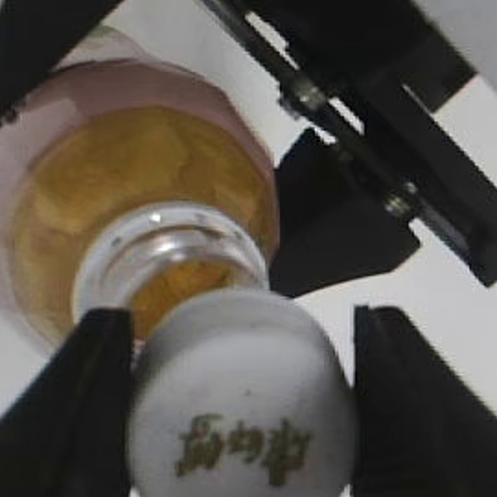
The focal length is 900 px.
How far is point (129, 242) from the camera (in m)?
0.137
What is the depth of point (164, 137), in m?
0.159
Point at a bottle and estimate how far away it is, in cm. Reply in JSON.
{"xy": [122, 192], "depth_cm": 15.0}
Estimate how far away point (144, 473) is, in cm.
10.2
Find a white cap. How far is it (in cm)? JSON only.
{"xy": [243, 416], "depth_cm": 10.2}
